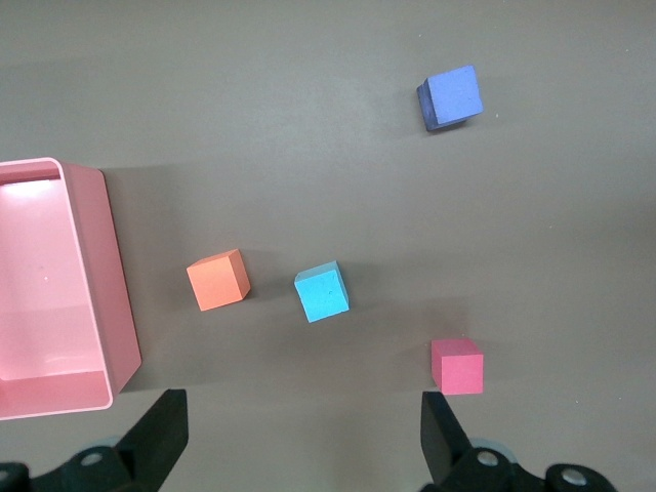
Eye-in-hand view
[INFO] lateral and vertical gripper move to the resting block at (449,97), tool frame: 15.4 cm right, 22.0 cm up
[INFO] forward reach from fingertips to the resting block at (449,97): 34.0 cm
